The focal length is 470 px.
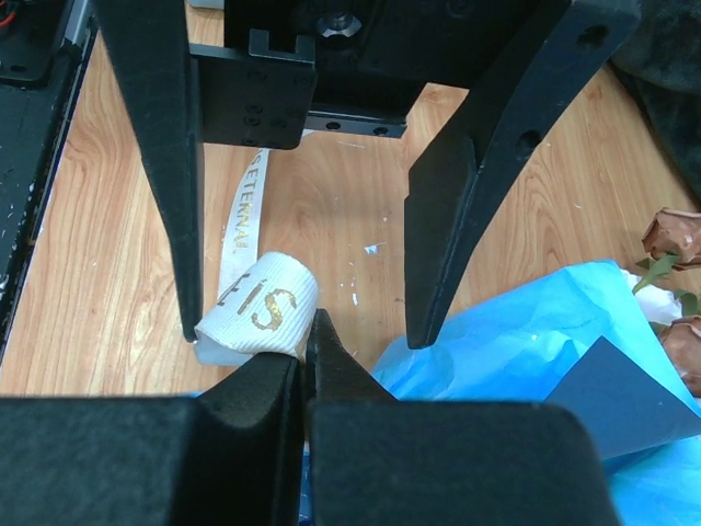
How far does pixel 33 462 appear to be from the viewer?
3.0 cm

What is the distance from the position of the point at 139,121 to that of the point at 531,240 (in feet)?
1.090

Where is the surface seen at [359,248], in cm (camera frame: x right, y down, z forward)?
(0.6, -1.1, 34.5)

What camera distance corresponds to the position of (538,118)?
13.8cm

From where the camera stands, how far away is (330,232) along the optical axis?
1.134 feet

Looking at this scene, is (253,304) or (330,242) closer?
(253,304)

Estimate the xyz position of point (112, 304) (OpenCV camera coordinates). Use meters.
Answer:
(-0.150, 0.026, 0.289)

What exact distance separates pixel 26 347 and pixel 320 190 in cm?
21.8

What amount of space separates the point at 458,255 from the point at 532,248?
0.810ft

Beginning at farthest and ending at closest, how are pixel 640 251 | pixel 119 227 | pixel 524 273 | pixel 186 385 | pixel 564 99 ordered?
1. pixel 640 251
2. pixel 524 273
3. pixel 119 227
4. pixel 186 385
5. pixel 564 99

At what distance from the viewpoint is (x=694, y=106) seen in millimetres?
415

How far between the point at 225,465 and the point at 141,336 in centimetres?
27.1

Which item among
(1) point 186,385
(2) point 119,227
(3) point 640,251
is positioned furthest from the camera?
(3) point 640,251

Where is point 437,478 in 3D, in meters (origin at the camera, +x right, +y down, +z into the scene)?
(0.006, 0.014, 0.030)

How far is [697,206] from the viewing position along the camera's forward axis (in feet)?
1.445

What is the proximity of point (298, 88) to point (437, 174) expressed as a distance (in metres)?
0.057

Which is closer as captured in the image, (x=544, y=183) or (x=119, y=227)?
(x=119, y=227)

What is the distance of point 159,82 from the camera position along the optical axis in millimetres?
113

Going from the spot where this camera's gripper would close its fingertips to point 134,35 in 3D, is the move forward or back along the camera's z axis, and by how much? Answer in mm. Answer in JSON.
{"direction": "back", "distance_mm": 44}

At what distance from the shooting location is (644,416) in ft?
0.591

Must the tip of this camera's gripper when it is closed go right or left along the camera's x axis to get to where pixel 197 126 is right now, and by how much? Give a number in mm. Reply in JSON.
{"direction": "left", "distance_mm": 29}

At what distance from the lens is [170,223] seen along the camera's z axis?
0.136 meters

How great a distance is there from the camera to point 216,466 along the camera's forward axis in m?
0.041

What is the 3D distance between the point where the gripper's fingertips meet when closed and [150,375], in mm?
175

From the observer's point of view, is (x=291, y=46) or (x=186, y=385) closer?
(x=291, y=46)

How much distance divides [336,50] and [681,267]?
0.312 metres

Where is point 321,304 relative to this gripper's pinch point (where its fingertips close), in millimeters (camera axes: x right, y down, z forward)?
(-8, 9, 172)
